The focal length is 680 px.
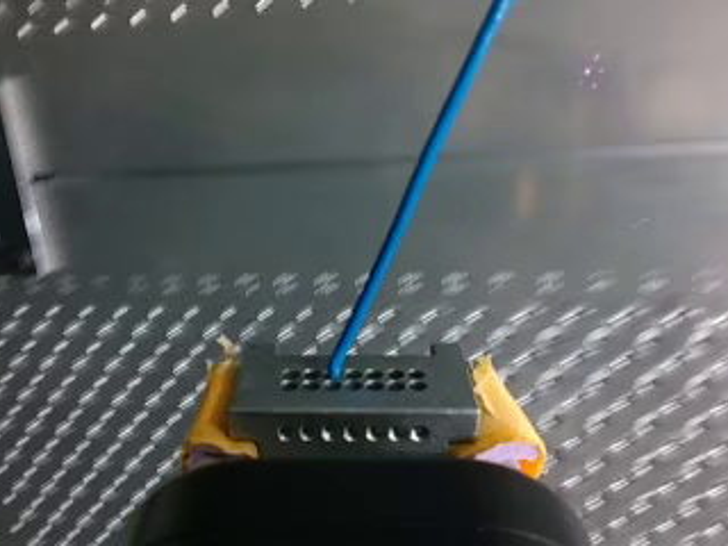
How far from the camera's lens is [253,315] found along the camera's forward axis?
33.2 cm

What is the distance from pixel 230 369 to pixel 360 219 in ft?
0.600

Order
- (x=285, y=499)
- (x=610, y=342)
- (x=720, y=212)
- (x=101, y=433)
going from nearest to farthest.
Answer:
1. (x=285, y=499)
2. (x=720, y=212)
3. (x=610, y=342)
4. (x=101, y=433)

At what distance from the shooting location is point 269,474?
3.19 inches

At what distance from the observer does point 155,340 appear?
1.142 ft

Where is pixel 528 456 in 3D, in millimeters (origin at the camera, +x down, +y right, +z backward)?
(31, 28, -116)

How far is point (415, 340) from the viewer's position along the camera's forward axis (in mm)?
316

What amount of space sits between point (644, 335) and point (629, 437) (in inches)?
1.93

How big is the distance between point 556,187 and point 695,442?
0.127 metres

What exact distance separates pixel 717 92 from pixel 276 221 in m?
0.185

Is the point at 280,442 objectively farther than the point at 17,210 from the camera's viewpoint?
No

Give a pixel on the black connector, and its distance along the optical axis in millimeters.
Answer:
(356, 394), 116 millimeters

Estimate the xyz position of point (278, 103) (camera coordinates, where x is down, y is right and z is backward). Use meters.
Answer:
(-0.074, -0.037, -0.300)

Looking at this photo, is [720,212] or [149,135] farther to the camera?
[149,135]

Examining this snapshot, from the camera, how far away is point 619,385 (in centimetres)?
30.1

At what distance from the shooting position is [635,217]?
0.281m

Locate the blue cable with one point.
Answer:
(410, 194)

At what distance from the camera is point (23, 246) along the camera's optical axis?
13.61 inches

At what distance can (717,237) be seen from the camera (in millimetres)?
276
